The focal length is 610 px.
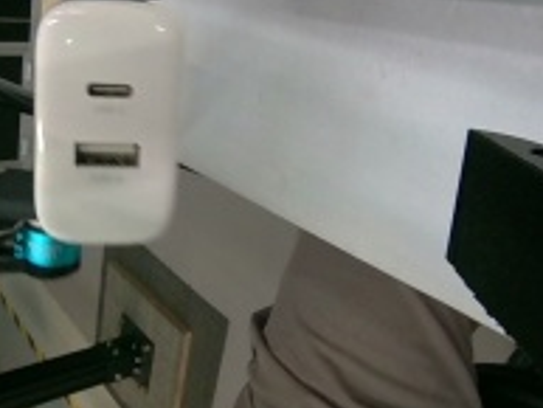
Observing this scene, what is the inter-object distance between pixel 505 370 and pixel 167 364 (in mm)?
1325

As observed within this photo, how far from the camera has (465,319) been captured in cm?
51.5

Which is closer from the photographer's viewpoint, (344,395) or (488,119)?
(488,119)

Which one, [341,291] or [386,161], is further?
[341,291]

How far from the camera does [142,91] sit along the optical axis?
0.111m

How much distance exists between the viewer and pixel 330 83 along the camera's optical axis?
311mm

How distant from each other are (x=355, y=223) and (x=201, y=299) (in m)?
1.353

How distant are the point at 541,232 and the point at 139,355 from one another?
1.900 meters

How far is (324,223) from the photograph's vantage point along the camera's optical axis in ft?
1.071

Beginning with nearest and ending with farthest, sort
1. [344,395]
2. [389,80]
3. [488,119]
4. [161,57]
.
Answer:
[161,57], [488,119], [389,80], [344,395]

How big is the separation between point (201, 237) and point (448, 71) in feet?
4.449

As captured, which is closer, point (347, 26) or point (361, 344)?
point (347, 26)

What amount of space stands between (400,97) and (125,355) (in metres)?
1.709

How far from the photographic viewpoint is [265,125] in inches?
13.69

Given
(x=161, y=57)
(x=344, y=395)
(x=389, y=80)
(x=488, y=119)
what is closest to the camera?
(x=161, y=57)

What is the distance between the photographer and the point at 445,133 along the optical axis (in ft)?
0.888

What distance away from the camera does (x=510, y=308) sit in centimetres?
10.1

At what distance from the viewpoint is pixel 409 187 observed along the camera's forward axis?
0.288 m

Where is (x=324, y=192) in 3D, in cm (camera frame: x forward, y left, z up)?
(32.3, -2.6, 0.6)

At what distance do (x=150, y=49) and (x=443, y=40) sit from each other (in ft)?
0.611

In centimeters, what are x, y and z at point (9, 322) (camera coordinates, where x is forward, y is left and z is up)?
(286.7, 128.0, -58.7)

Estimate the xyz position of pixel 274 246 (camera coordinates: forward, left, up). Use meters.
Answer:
(1.391, -0.001, -0.092)

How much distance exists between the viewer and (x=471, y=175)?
0.108 meters
